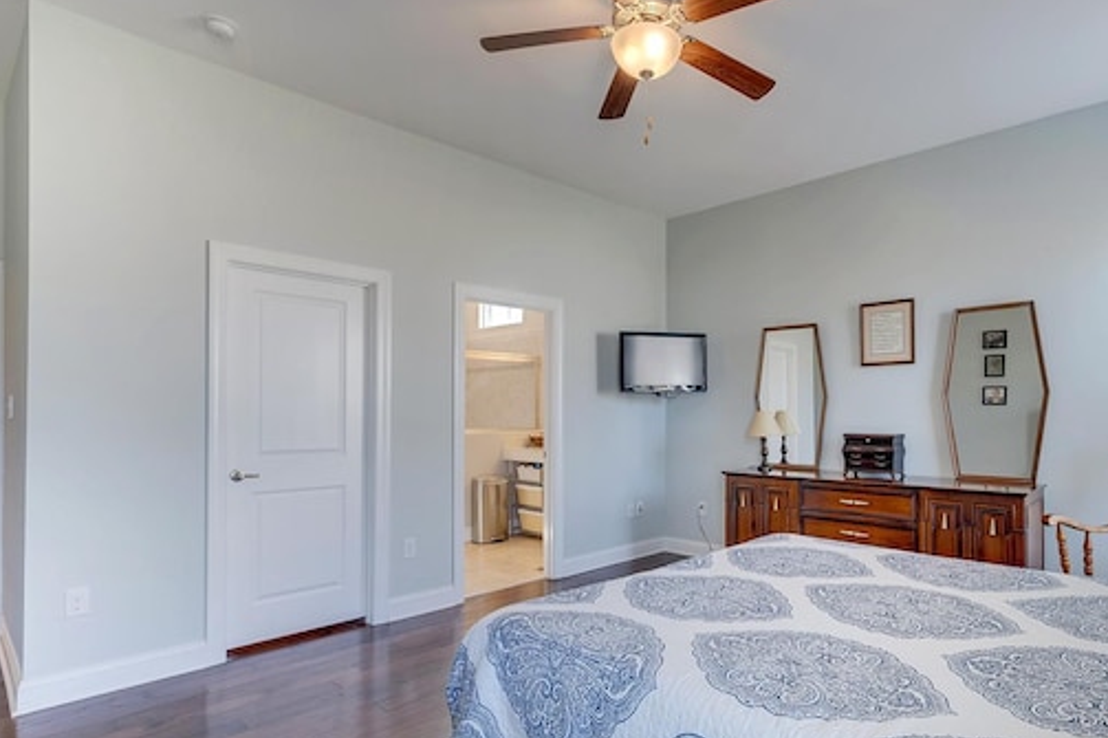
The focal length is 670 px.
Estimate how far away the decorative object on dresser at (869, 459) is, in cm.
416.0
